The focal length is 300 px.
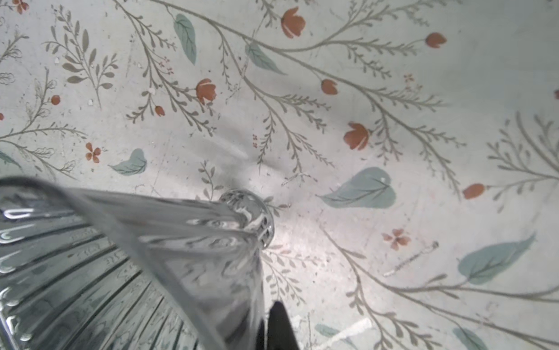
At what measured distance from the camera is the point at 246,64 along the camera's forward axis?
0.142 metres

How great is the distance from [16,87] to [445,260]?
264 mm

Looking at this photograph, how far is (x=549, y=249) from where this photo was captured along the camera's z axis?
0.447 feet

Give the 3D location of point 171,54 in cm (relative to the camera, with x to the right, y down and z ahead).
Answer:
(-5.7, -5.9, 14.9)

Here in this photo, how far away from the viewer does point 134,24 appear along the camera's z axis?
0.149 metres

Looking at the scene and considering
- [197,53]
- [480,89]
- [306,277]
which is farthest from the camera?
[306,277]

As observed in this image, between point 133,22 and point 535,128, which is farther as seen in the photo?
point 133,22

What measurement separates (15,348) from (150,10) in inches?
5.62

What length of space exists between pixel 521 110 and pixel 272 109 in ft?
0.330

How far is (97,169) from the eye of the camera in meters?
0.184

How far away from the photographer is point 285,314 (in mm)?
91

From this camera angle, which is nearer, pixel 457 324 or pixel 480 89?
pixel 480 89

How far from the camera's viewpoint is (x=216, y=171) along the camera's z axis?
0.164 m

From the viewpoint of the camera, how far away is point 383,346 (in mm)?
170

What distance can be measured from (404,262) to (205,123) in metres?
0.118

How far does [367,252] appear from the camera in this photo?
0.156 metres

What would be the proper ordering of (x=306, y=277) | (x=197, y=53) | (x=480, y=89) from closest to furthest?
(x=480, y=89) < (x=197, y=53) < (x=306, y=277)

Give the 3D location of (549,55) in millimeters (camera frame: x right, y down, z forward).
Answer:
(99, -42, 115)

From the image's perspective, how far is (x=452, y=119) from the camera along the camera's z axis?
12.9 cm

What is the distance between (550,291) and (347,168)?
0.096 metres

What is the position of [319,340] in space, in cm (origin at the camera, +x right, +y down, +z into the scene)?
(2.1, 8.5, 17.9)

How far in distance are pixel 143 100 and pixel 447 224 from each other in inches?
6.41

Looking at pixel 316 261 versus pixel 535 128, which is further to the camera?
pixel 316 261
